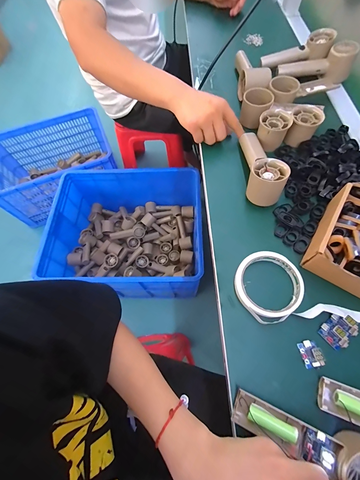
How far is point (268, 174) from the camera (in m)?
0.357
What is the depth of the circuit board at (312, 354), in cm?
27.7
